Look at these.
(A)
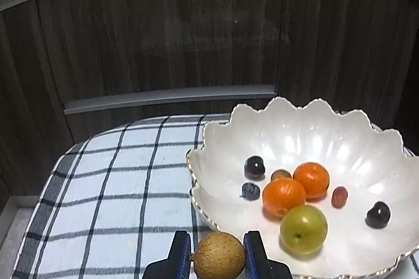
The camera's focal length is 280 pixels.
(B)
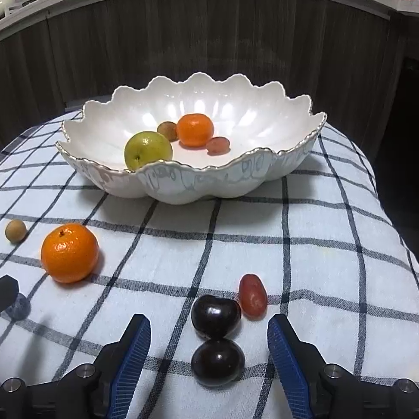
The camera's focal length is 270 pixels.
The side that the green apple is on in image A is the right.
